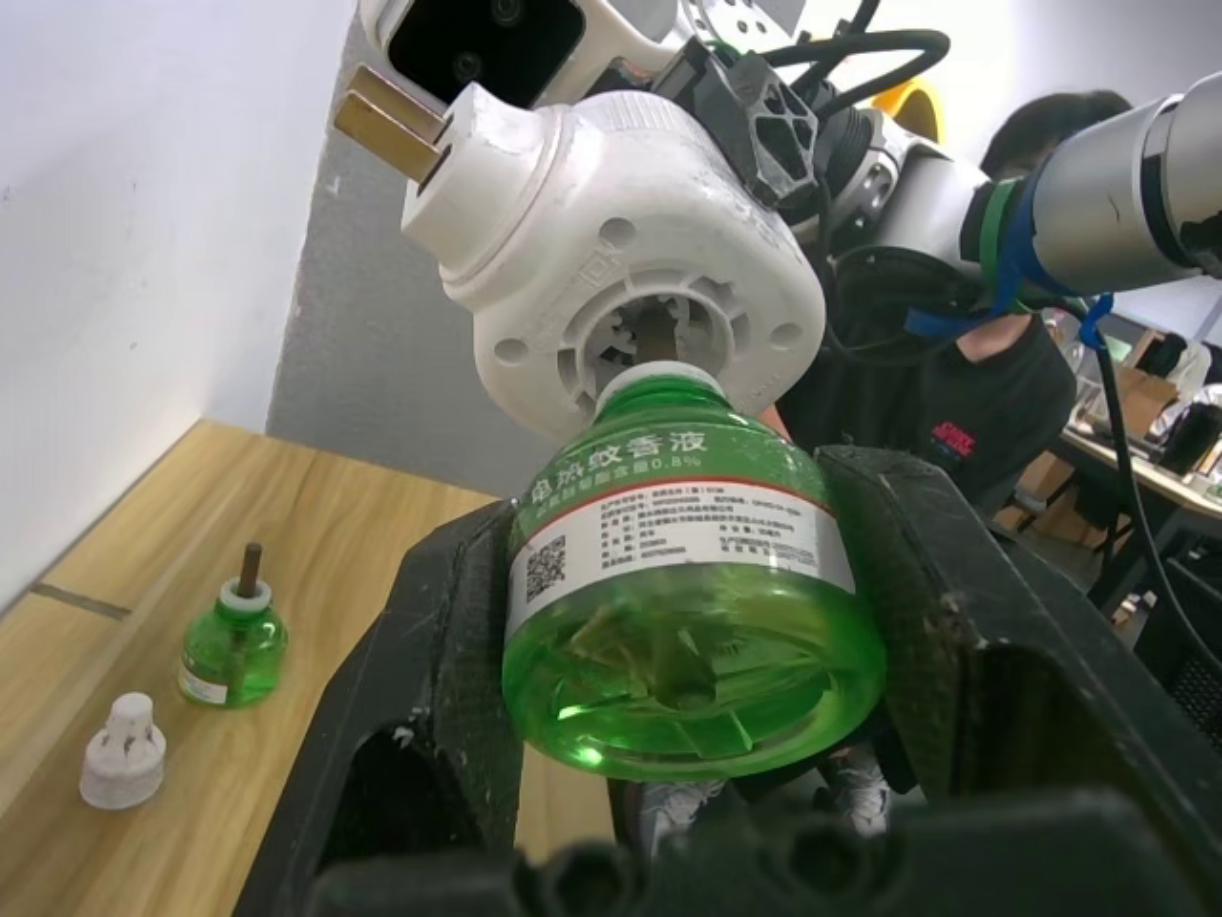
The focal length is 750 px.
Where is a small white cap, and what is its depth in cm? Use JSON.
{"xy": [125, 749], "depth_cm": 25.6}
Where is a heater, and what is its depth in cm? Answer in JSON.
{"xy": [631, 249], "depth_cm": 11.5}
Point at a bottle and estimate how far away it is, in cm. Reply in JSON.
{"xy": [678, 554], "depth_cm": 7.2}
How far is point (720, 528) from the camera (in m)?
0.074
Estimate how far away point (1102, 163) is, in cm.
26.1
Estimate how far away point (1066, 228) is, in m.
0.272
